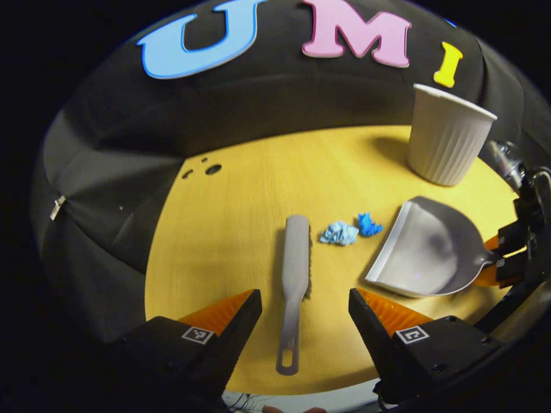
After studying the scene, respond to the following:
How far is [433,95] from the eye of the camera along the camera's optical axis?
207 millimetres

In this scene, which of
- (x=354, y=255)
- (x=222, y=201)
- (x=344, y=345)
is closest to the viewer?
(x=344, y=345)

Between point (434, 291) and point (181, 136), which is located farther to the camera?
point (181, 136)

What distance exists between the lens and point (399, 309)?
8.0 cm

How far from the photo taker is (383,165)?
0.40 metres

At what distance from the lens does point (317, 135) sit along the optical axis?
0.55 m

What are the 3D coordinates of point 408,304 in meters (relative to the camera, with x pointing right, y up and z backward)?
(0.199, -0.177, -0.189)

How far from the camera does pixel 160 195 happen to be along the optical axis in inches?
21.63

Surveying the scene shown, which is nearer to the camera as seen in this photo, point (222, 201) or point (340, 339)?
point (340, 339)

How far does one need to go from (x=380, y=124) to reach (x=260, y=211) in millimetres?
581

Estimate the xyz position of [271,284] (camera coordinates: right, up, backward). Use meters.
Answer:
(-0.010, -0.144, -0.273)

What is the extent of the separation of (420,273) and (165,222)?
1.879 ft

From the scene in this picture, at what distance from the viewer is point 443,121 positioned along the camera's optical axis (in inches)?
8.47

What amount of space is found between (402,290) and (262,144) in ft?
1.90

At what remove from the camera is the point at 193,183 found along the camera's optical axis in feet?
1.65

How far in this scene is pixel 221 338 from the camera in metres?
0.07

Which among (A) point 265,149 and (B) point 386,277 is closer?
(B) point 386,277

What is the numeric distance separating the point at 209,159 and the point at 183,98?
0.832 ft

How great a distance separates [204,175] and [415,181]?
0.58 meters

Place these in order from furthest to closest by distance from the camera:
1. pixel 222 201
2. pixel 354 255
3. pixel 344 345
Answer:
pixel 222 201 → pixel 354 255 → pixel 344 345

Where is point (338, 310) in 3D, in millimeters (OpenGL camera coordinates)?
(87, -176, -219)

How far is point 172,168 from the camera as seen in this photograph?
57.4 cm

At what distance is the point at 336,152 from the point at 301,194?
19.8cm
